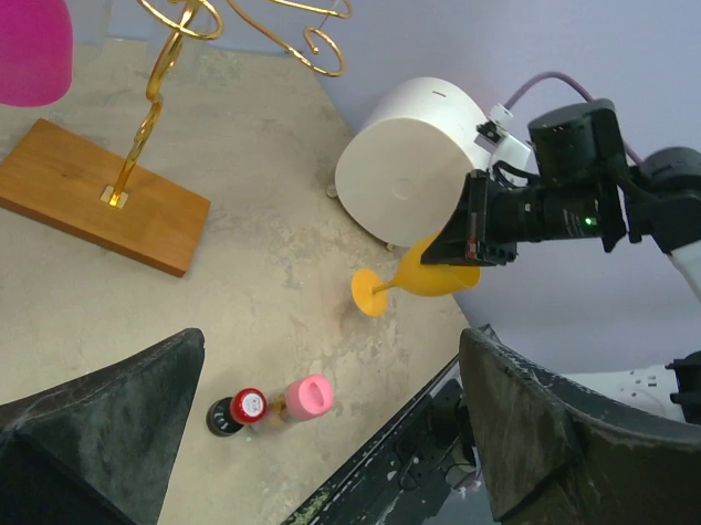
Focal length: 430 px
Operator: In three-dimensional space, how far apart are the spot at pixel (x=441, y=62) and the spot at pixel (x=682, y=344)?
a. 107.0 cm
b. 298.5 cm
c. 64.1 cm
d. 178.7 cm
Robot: c.
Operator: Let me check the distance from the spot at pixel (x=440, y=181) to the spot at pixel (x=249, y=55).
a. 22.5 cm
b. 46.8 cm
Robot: b.
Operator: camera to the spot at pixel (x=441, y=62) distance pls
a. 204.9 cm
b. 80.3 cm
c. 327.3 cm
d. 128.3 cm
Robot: b.
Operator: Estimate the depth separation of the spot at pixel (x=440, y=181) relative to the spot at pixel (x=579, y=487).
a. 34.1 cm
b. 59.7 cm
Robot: b.
